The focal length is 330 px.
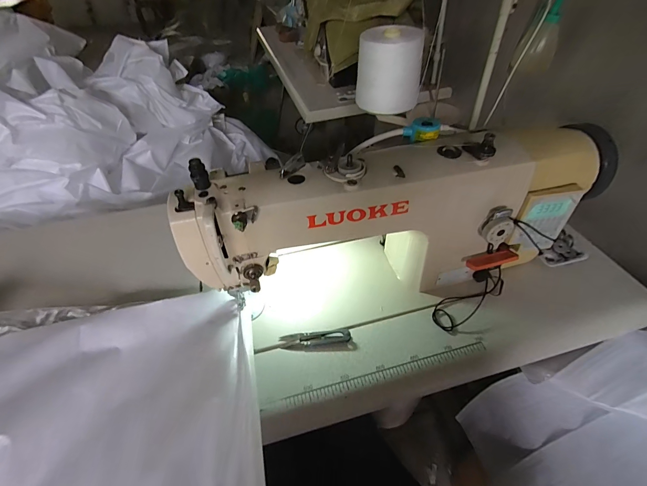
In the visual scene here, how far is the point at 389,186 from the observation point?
0.39 m

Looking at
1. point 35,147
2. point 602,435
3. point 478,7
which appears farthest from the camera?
point 478,7

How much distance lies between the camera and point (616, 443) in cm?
56.9

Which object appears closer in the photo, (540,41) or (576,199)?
(576,199)

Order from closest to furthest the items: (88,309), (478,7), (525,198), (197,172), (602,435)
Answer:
(197,172)
(525,198)
(88,309)
(602,435)
(478,7)

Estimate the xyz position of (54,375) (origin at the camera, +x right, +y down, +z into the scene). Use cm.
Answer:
(-35.6, 17.6, 43.7)

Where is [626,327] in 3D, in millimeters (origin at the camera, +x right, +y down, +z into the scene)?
(497, 138, 541)

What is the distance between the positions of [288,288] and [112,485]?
1.071ft

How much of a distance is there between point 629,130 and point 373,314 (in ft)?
2.73

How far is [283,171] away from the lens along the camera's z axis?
396mm

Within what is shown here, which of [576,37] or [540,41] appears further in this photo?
[576,37]

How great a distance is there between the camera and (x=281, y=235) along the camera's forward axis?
399mm

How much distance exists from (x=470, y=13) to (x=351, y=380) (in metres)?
1.26

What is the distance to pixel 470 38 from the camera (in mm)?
1135

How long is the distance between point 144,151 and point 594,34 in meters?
1.27

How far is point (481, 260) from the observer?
0.50 meters

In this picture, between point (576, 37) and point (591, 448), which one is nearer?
point (591, 448)

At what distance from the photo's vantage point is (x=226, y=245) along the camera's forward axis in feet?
1.27

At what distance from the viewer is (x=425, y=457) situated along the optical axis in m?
1.04

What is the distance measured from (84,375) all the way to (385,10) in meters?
1.17

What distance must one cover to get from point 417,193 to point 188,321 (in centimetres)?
38.5

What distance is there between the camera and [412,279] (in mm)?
538

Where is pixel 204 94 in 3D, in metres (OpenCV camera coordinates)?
(-0.443, -0.550, 1.221)
